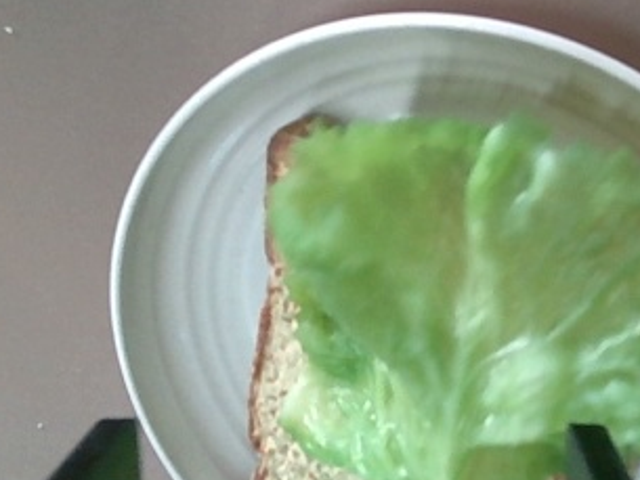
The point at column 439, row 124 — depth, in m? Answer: 0.200 m
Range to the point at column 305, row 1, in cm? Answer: 22.2 cm
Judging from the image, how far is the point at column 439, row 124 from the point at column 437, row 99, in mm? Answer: 7 mm
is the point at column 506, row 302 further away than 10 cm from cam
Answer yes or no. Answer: Yes
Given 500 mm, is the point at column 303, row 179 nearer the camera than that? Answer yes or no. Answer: Yes
